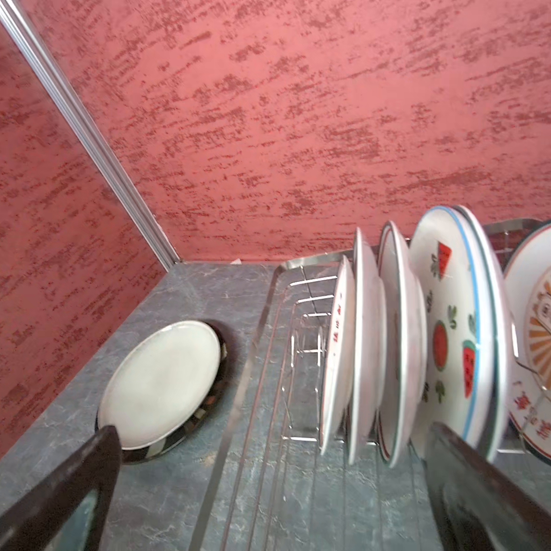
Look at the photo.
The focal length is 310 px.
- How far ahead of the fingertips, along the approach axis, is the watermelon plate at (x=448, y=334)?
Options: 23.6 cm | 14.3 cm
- 14.3 cm
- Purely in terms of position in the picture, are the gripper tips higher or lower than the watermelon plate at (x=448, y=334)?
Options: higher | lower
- lower
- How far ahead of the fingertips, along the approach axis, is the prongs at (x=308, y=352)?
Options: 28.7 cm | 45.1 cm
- 28.7 cm
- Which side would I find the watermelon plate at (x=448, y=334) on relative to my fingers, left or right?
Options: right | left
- right
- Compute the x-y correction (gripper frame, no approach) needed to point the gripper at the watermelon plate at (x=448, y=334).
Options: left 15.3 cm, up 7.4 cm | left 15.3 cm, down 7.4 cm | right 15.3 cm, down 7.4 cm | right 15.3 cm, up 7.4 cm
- right 15.3 cm, down 7.4 cm
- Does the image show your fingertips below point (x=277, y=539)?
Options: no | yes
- no
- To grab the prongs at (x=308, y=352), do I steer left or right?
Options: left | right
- right
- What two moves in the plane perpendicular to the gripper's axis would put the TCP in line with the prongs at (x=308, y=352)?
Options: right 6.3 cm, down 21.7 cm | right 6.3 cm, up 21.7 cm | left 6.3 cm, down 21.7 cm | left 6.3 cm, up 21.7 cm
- right 6.3 cm, down 21.7 cm
